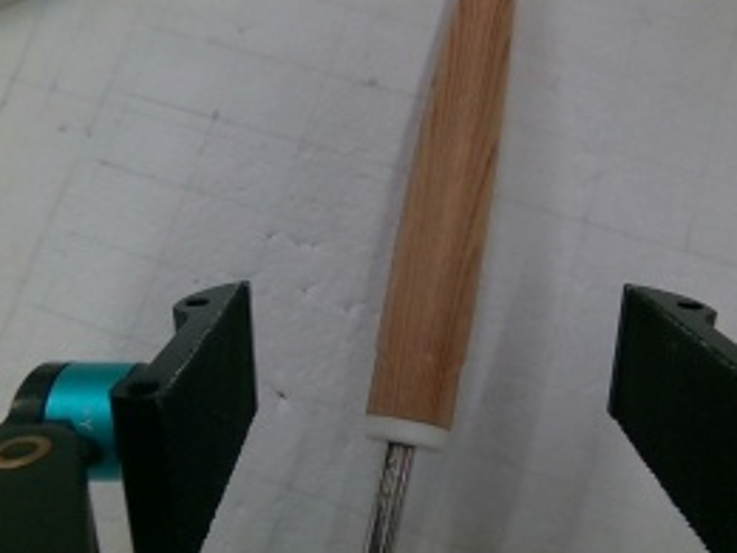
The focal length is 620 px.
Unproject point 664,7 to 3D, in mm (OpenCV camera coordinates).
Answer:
(75, -68, 156)

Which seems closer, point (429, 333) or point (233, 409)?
point (233, 409)

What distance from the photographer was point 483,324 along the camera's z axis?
141mm

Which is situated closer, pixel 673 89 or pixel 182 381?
pixel 182 381

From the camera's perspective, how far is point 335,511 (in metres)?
0.13

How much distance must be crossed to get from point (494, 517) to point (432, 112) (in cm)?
8.9

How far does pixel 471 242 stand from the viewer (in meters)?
0.12

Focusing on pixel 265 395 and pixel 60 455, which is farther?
pixel 265 395

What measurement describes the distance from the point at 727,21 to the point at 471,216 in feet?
0.30

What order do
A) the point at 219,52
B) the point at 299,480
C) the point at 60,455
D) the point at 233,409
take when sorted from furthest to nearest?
the point at 219,52, the point at 299,480, the point at 233,409, the point at 60,455

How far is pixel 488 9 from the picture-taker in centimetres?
14.1

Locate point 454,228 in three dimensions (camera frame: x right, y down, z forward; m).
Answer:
(0.017, -0.009, 0.122)

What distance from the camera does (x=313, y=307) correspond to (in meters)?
0.14

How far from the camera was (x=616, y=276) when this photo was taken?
0.465ft

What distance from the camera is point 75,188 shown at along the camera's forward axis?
15.6 cm

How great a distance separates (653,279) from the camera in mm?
141

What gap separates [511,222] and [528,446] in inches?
2.04

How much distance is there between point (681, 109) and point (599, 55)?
2.4cm

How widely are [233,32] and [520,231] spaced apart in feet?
0.29

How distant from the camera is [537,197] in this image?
0.483ft

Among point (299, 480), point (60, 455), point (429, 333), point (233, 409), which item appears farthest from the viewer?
point (299, 480)

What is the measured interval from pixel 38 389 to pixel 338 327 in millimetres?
74

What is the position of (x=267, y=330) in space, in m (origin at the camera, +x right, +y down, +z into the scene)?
(-0.024, 0.013, 0.144)
